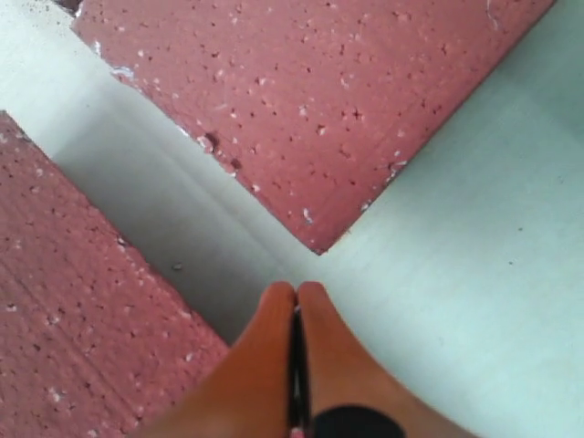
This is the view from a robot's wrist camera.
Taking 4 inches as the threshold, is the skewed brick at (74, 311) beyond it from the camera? yes
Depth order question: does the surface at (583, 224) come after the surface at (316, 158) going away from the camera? yes
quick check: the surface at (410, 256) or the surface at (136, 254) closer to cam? Closer: the surface at (136, 254)
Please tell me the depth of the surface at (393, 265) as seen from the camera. That's 6.8 inches.
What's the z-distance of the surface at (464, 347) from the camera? I'd estimate 6.6 inches.
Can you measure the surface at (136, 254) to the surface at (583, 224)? ~6.3 inches
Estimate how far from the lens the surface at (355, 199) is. About 5.0 inches from the camera.
